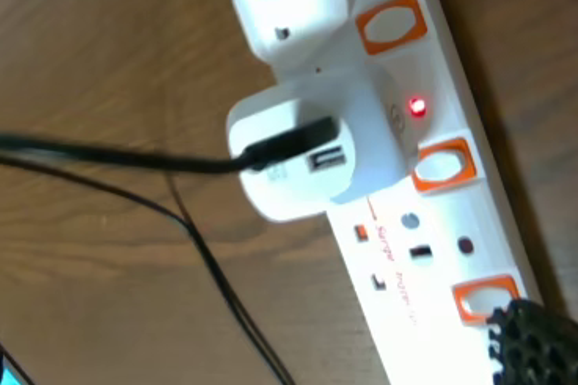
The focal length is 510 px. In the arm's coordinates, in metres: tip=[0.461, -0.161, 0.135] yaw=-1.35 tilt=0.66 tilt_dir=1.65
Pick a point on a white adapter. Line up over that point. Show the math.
White adapter: at (352, 165)
Going straight down, the gripper lands at: (434, 175)
Offset right in the picture ~ -0.017 m
Offset up in the picture ~ 0.010 m
Picture right, in the arm's axes = (cos(yaw), sin(yaw)) = (cos(-1.35), sin(-1.35)) = (0.219, -0.976)
Picture up, in the arm's axes = (-sin(yaw), cos(yaw)) = (0.976, 0.219)
Move = offset right * picture right + offset up * picture up = -0.017 * (0.219, -0.976) + 0.010 * (0.976, 0.219) = (0.006, 0.019) m
New position = tip + move = (0.461, -0.161) + (0.006, 0.019) = (0.467, -0.142) m
Distance to move = sqrt(0.006**2 + 0.019**2) = 0.01992 m
Lined up to begin with (within 0.02 m)? 0.01992 < 0.02, so yes
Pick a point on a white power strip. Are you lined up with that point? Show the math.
White power strip: at (429, 242)
Going straight down, the gripper lands at: (434, 175)
Offset right in the picture ~ 0.002 m
Offset up in the picture ~ -0.027 m
Picture right, in the arm's axes = (cos(yaw), sin(yaw)) = (cos(-1.35), sin(-1.35)) = (0.219, -0.976)
Picture up, in the arm's axes = (-sin(yaw), cos(yaw)) = (0.976, 0.219)
Move = offset right * picture right + offset up * picture up = 0.002 * (0.219, -0.976) + (-0.027) * (0.976, 0.219) = (-0.026, -0.008) m
New position = tip + move = (0.461, -0.161) + (-0.026, -0.008) = (0.435, -0.169) m
Distance to move = sqrt((-0.026)**2 + (-0.008)**2) = 0.027 m
Lined up (within 0.02 m)? 0.027 >= 0.02, so no
